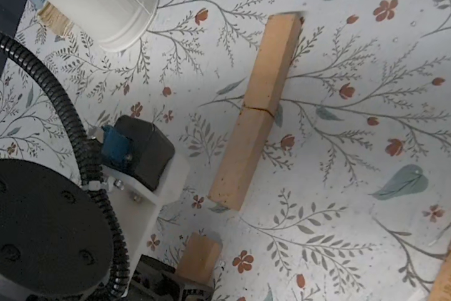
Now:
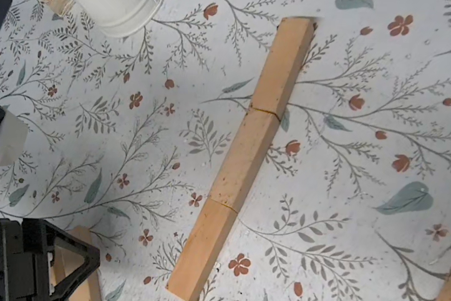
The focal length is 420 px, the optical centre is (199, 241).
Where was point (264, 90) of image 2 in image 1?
[255, 88]
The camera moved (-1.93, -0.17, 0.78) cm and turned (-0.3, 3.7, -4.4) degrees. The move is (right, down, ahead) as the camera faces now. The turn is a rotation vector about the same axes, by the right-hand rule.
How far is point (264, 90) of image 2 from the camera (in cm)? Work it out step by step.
Same point in image 1: (255, 88)
Lens distortion: small, but non-square pixels can throw off triangulation
Depth ≈ 33.5 cm
